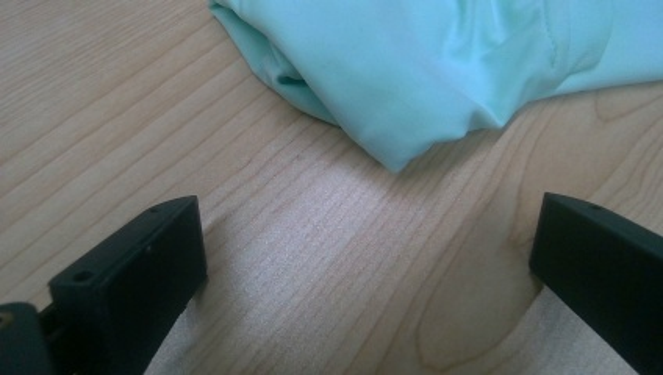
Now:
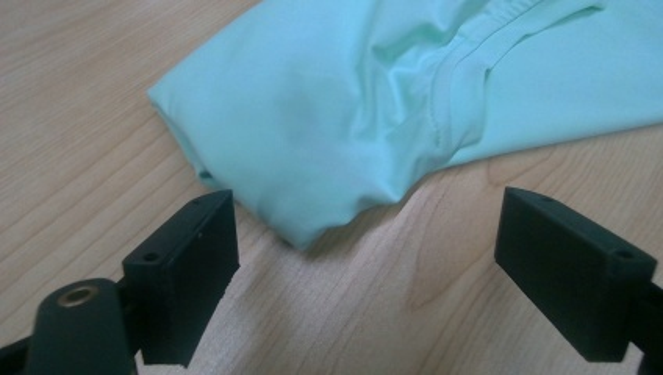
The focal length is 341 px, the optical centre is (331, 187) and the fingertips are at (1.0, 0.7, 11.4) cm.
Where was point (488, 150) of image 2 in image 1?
[600, 80]
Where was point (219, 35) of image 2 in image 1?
out of view
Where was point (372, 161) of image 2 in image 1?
[471, 81]
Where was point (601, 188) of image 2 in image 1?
out of view
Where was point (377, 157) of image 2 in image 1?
[475, 77]
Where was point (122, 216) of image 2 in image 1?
[178, 127]
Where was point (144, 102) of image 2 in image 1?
[200, 5]
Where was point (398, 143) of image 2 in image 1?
[501, 64]
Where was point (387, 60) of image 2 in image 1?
out of view
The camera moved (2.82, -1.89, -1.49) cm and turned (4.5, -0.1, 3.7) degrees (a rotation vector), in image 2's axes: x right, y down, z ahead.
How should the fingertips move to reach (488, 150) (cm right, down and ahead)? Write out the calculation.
Match in image 1: (600, 80)
Lens distortion: small
Without the rotation = (600, 80) rotated by (-4.5, 0.1, -3.7) degrees = (588, 92)
Shift in x = 588 − 488 = 100 px
Pixels from centre = 588 − 331 = 257 px
Depth = (focal length × move right − pixels from centre × move ahead) ÷ shift = (341 × 2.82 − 257 × (-1.49)) ÷ 100 = (961.62 − (-382.93)) ÷ 100 = 1344.55 ÷ 100 = 13.4 cm
Right of the camera = (x − centre x) × depth ÷ focal length = (488 − 331) × 13.4 ÷ 341 = 6.2 cm
Down from the camera = (y − centre y) × depth ÷ focal length = (150 − 187) × 13.4 ÷ 341 = -1.5 cm
Offset = (right, down, depth) − fingertips = (6.2, -1.5, 13.4) − (1.0, 0.7, 11.4) = (5.2, -2.2, 2.0) cm
Between the fingers? no
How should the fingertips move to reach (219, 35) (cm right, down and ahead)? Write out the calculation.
Match in image 1: out of view, so can't triangulate
Depth by eye ≈ 14.6 cm
Right of the camera = (x − centre x) × depth ÷ focal length = (219 − 331) × 14.6 ÷ 341 = -4.8 cm
Down from the camera = (y − centre y) × depth ÷ focal length = (35 − 187) × 14.6 ÷ 341 = -6.5 cm
Offset = (right, down, depth) − fingertips = (-4.8, -6.5, 14.6) − (1.0, 0.7, 11.4) = (-5.8, -7.2, 3.2) cm
Between the fingers? no
